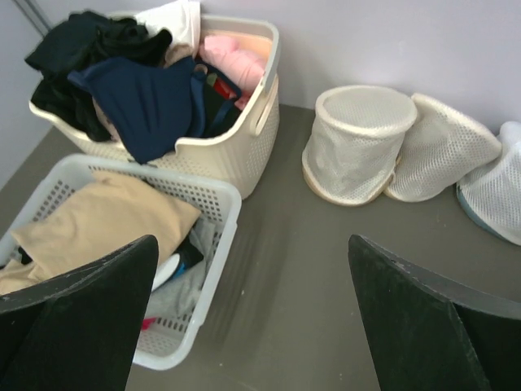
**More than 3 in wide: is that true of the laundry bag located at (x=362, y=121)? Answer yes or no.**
yes

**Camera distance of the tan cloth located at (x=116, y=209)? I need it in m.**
approx. 0.500 m

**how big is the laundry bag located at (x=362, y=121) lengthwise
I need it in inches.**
approx. 8.3 in

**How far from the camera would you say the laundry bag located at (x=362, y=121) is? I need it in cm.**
approx. 47.3 cm

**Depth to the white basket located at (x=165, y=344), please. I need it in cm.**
approx. 44.5 cm

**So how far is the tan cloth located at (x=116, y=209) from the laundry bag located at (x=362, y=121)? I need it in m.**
approx. 0.401 m

